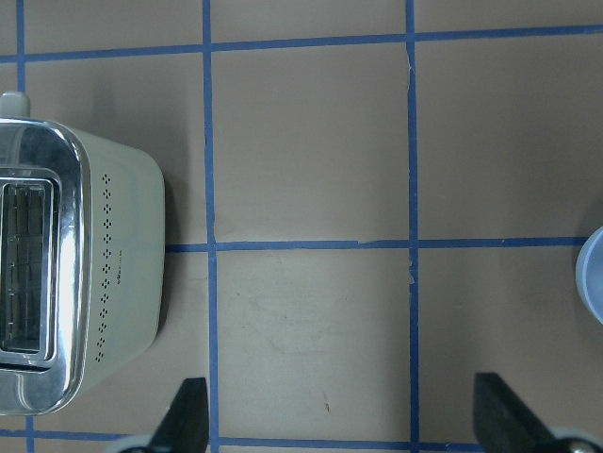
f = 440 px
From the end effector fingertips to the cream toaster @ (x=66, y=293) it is 290 millimeters.
